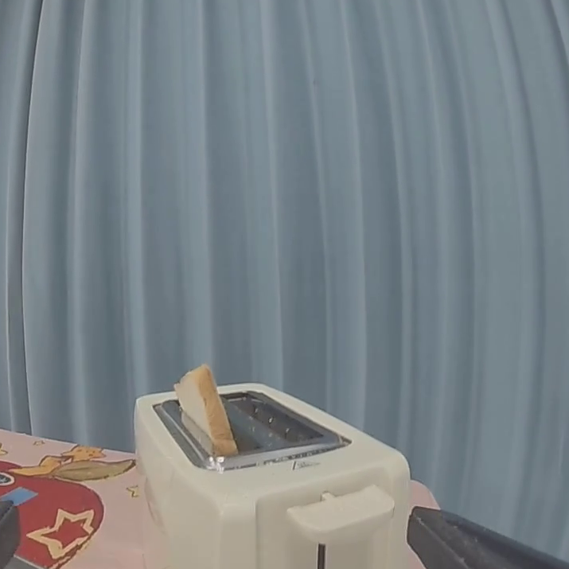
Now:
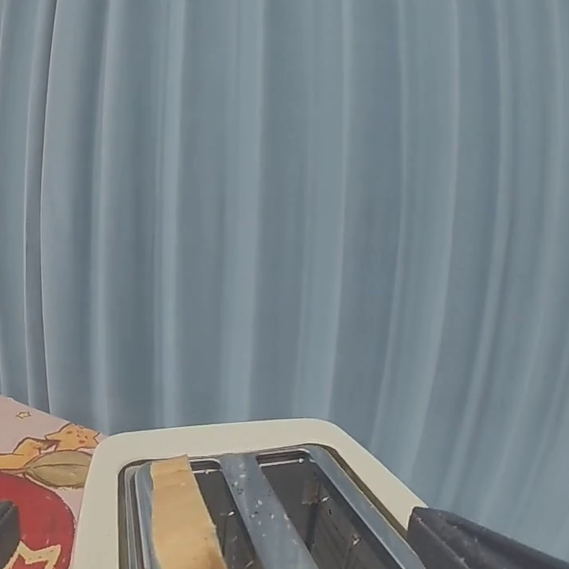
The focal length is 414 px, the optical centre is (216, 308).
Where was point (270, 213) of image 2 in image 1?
[221, 275]
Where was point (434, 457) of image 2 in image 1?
hidden
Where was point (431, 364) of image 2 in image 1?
[362, 384]
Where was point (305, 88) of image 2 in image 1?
[242, 173]
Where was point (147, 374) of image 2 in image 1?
[124, 422]
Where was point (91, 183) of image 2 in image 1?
[66, 258]
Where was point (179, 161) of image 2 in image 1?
[143, 237]
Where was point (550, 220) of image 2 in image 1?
[443, 259]
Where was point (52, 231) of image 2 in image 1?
[33, 301]
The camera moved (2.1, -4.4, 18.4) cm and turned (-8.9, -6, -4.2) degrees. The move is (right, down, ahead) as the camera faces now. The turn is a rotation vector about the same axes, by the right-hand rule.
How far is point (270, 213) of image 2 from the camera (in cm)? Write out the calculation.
Match in image 1: (221, 275)
Lens distortion: small
Without the rotation = (221, 275) rotated by (8.9, 6, 4.2) degrees = (270, 211)
Parallax in y = 211 − 213 = -2 px, too small to triangulate
Depth by eye ≈ 86.0 cm
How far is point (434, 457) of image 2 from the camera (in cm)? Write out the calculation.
Match in image 1: hidden, so can't triangulate
Depth by eye ≈ 79.3 cm
